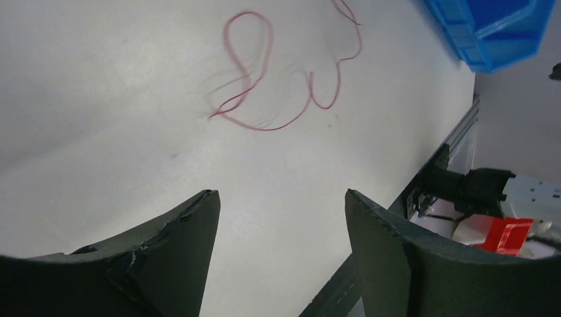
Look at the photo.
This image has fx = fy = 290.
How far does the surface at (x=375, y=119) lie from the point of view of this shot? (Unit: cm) 41 centimeters
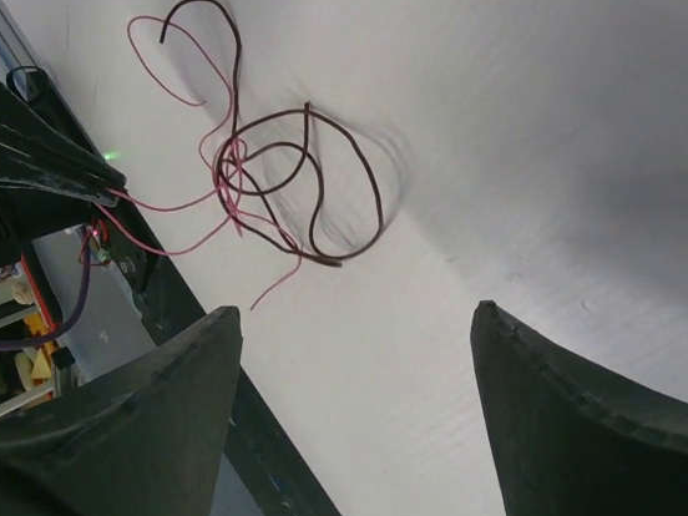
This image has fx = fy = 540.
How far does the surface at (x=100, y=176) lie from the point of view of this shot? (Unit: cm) 21 centimeters
